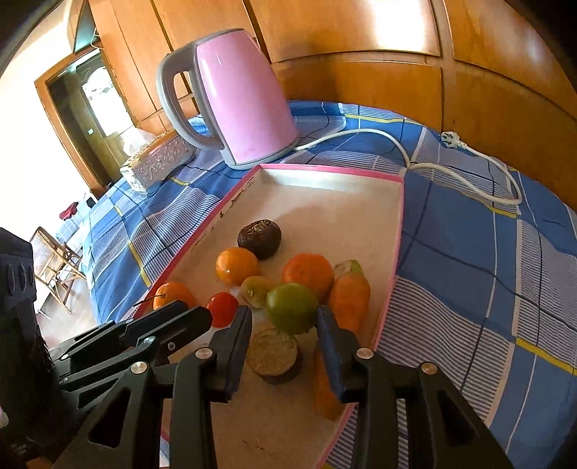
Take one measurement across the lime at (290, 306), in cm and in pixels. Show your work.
Physical size ~ 3.0 cm
Opposite edges: (284, 331), (297, 283)
Size in pixels = sqrt((297 - 284)**2 + (331 - 283)**2) = 50 px
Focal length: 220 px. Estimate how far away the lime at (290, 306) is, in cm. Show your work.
Depth = focal length * physical size / size in pixels = 220 * 3.0 / 50 = 13.2 cm
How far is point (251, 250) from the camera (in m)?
0.20
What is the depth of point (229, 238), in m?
0.24
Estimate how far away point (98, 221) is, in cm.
49.2
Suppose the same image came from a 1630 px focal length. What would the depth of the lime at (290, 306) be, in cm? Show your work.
Depth = focal length * physical size / size in pixels = 1630 * 3.0 / 50 = 97.8 cm
